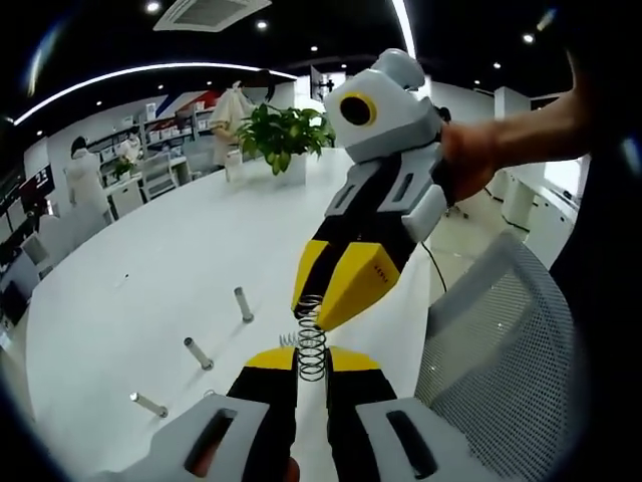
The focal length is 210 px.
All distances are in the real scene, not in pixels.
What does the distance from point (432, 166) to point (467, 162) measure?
2.69 inches

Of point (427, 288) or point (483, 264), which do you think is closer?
point (483, 264)

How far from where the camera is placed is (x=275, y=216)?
563 mm

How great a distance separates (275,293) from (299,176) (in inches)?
23.05

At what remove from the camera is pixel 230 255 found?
0.417 m

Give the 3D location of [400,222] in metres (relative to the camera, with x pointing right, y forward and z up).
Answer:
(0.042, 0.100, 0.014)

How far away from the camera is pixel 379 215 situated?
0.110 metres

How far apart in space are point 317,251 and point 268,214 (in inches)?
18.99

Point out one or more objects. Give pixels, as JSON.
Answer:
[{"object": "spring", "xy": [310, 331]}]

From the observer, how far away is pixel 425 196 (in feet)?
0.323

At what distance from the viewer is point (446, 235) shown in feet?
6.645

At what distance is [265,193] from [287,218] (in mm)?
247

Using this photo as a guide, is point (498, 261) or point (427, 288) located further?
point (427, 288)

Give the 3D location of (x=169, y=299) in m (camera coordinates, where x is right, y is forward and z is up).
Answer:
(-0.261, 0.305, -0.087)

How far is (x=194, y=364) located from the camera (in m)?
0.214

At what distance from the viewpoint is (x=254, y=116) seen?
67.6cm

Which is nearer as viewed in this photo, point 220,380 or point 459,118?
point 220,380

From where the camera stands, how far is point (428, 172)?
10.3 cm
